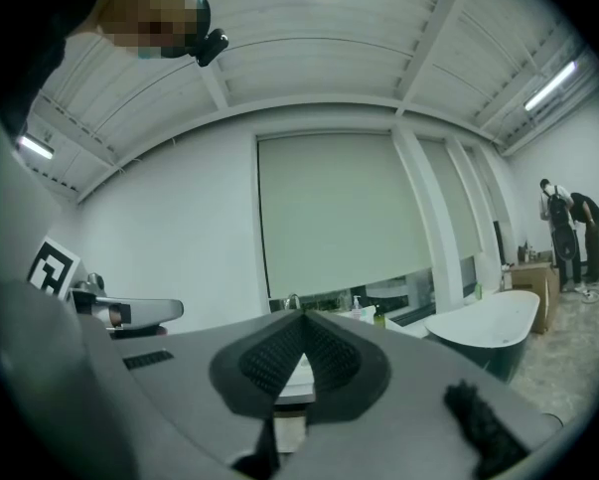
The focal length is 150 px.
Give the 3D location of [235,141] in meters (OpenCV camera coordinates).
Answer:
(-0.603, -0.915, 1.184)

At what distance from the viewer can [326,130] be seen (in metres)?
1.362

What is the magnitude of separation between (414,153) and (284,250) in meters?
1.616

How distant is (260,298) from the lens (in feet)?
3.196

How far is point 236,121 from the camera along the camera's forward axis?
123.7 centimetres

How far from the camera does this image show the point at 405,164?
127.2cm

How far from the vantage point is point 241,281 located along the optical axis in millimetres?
972

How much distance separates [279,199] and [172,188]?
3.428ft

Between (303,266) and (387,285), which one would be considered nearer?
(303,266)

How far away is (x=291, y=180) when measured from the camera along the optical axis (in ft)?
4.197

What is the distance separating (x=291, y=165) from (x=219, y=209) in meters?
0.756

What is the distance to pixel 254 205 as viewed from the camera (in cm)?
114.2

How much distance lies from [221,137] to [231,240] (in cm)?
106.3

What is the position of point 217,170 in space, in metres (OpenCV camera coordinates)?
(-0.719, -0.597, 1.131)

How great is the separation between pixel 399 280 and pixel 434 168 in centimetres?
148.2

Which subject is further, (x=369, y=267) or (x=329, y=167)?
(x=329, y=167)

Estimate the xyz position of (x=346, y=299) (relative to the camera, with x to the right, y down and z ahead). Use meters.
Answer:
(0.490, 0.634, 1.473)

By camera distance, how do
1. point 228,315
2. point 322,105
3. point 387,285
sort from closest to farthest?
point 228,315, point 322,105, point 387,285

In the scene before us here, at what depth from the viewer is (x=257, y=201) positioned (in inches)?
48.50

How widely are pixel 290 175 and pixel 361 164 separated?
0.703m

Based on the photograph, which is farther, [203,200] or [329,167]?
[329,167]

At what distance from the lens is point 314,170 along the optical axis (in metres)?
1.291

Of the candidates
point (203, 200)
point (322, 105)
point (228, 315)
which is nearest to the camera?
point (228, 315)
